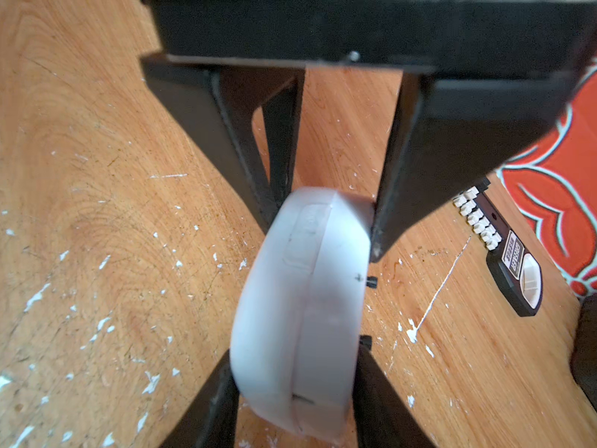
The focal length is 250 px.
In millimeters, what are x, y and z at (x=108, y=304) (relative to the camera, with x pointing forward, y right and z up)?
(125, -95, -37)

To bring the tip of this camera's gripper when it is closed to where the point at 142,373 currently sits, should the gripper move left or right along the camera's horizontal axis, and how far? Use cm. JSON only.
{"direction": "left", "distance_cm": 7.5}

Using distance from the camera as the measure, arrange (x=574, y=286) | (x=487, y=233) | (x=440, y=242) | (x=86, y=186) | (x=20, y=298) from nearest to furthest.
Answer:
(x=20, y=298) → (x=86, y=186) → (x=440, y=242) → (x=487, y=233) → (x=574, y=286)

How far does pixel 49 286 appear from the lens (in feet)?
0.38

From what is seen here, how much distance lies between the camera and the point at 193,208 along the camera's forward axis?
163 mm

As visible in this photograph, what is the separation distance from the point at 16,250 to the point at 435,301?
0.965 feet

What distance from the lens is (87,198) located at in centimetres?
13.7

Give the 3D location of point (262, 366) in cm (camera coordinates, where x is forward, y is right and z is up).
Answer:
(7.6, -1.1, -4.0)

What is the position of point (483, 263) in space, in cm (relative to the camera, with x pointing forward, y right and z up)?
(30.8, 22.4, -4.4)

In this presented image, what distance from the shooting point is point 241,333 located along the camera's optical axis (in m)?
0.08

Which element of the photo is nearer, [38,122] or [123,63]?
[38,122]

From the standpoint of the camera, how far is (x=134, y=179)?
15.2 cm

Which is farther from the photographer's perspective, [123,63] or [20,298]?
[123,63]

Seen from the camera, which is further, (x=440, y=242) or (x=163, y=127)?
(x=440, y=242)

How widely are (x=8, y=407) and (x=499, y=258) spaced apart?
1.342ft

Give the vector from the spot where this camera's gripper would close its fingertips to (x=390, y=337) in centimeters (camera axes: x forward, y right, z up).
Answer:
(10.3, 7.2, -3.4)

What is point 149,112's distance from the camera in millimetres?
174

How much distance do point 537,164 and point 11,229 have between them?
626 mm

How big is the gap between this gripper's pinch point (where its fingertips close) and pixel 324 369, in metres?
0.03

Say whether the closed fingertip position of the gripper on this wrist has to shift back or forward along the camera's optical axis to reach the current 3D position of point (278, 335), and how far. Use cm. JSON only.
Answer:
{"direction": "back", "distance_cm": 2.0}

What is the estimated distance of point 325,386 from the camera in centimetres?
7.3

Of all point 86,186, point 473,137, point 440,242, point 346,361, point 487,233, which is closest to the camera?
point 473,137

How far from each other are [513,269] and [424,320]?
0.572 ft

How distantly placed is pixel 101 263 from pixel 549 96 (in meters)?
0.17

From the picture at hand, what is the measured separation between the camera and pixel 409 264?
24.2cm

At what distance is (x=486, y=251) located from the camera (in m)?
0.32
